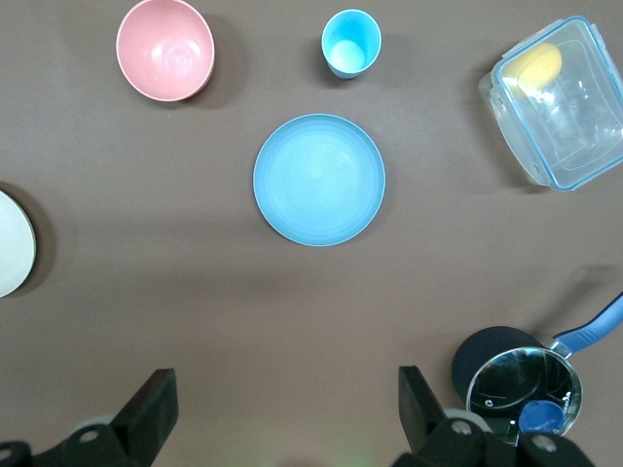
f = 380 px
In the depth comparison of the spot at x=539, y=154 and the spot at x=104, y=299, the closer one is the spot at x=539, y=154.
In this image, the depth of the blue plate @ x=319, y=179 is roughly 59.4 cm.
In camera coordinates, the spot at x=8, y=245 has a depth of 60.2 cm.
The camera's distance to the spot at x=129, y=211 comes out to 61.3 cm.
